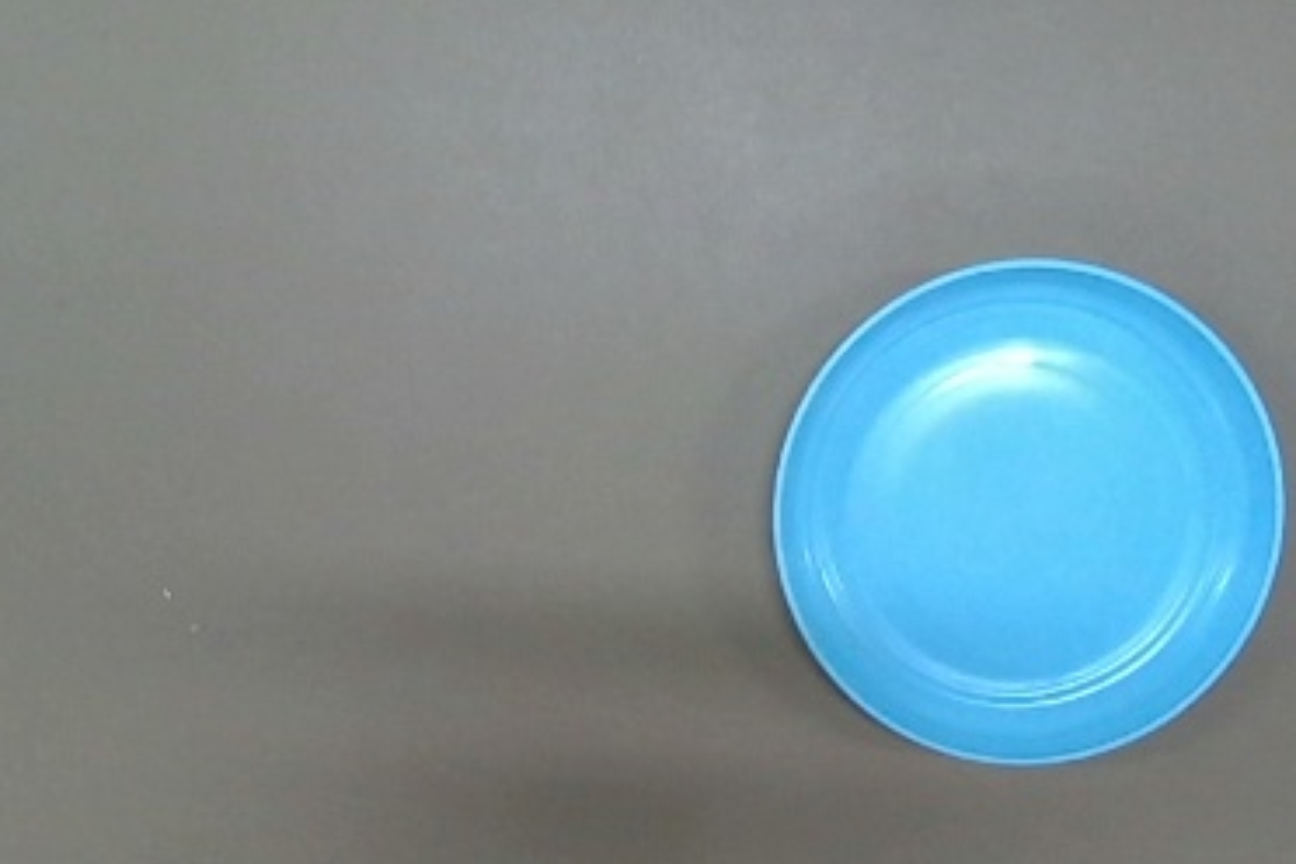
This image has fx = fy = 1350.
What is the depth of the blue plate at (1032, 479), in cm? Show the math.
True size ≈ 19.6 cm
Opposite edges: (775, 513), (1283, 513)
Apparent size = 1283 - 775 = 508 px
Depth = focal length × true size / apparent size = 1350 × 19.6 / 508 = 52.1 cm
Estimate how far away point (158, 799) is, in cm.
56.4
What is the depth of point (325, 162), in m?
0.533
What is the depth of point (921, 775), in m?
0.557
